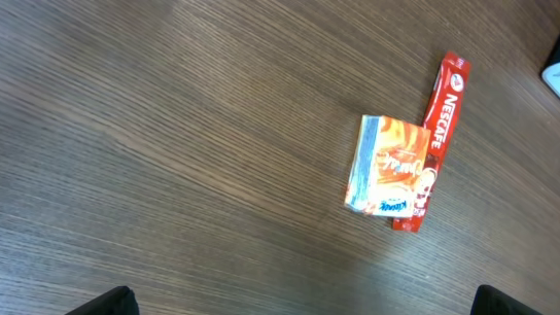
Input: side-to-side offset of the packet located at 443,111 from fingertips
Give it in cm. Tell me briefly.
Output: Roughly 11.8 cm right.
Input: vertical gripper-frame offset to the packet located at 443,111? Give it in cm. Tell me briefly.
Output: It's 0.4 cm up.
Input: How far forward must the end effector still travel before its fingertips draw level with the packet located at 443,111? Give it in cm. Tell me briefly.
Output: About 21.3 cm along the axis.
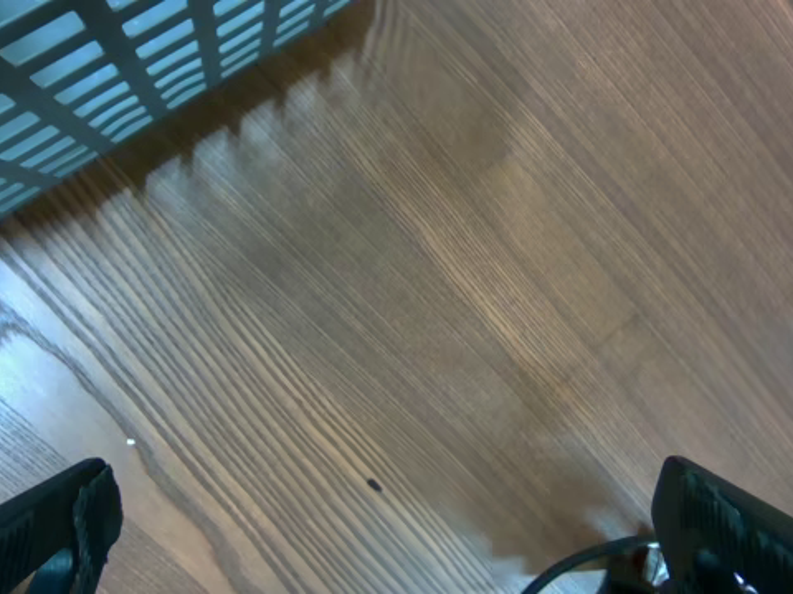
Input: side-to-side offset of the grid-walled basket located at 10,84 from fingertips
Give it in cm. Tell me briefly.
Output: Roughly 12.7 cm left.
Input: vertical gripper-frame offset to the grid-walled basket? Give it in cm. Tell me briefly.
Output: It's 5.8 cm up.
Input: How far forward must the end effector still travel before its fingertips draw level with the grid-walled basket? Give it in cm. Tell me briefly.
Output: About 12.2 cm along the axis.
